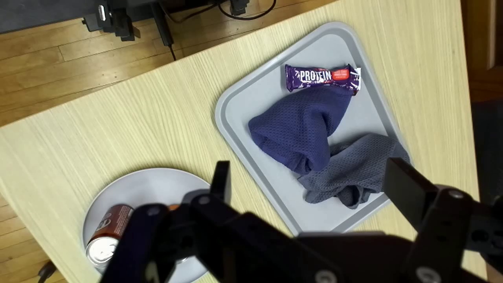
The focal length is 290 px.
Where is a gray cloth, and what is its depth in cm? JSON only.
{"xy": [350, 179], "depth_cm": 52.0}
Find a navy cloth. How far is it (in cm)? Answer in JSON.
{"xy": [290, 130], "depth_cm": 49.5}
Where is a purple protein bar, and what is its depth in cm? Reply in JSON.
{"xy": [343, 77], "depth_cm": 52.6}
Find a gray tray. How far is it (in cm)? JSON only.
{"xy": [329, 49], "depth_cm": 53.2}
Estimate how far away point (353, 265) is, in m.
0.080
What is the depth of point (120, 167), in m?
0.507
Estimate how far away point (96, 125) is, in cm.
48.0
